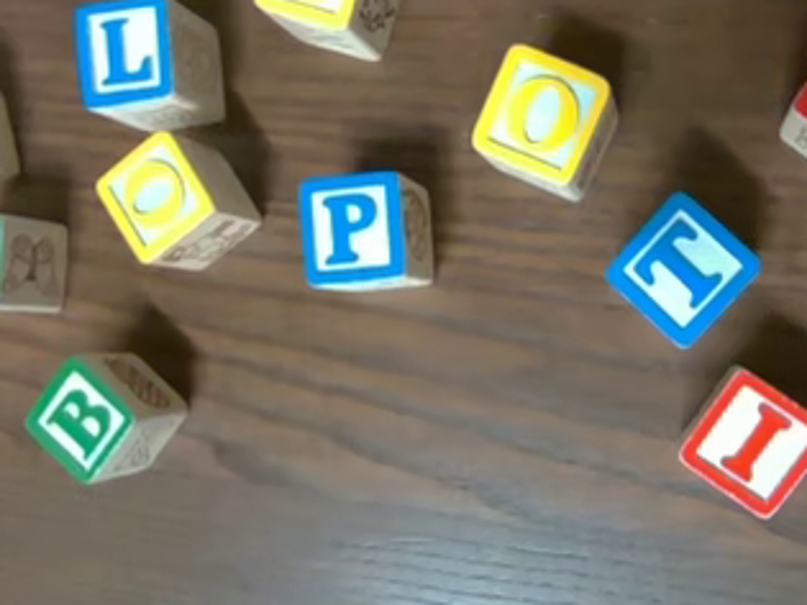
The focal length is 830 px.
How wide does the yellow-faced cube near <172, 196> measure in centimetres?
Around 3.7 centimetres.
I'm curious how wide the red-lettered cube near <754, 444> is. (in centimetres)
Around 3.2 centimetres.
